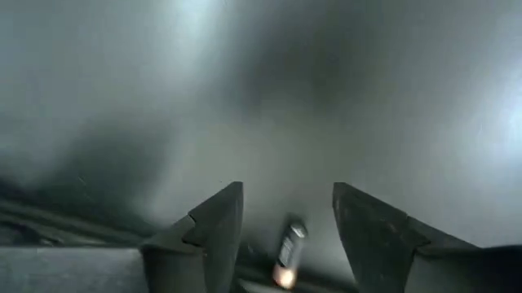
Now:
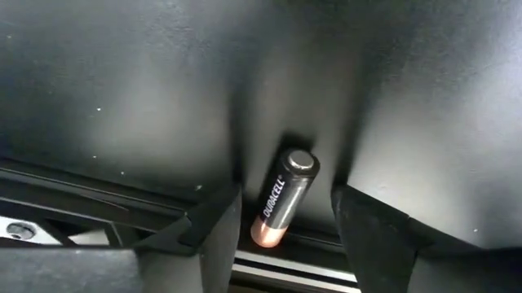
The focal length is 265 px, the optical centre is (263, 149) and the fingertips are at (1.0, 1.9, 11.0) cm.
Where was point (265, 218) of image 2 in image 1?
[282, 264]
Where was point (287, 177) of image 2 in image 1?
[293, 237]
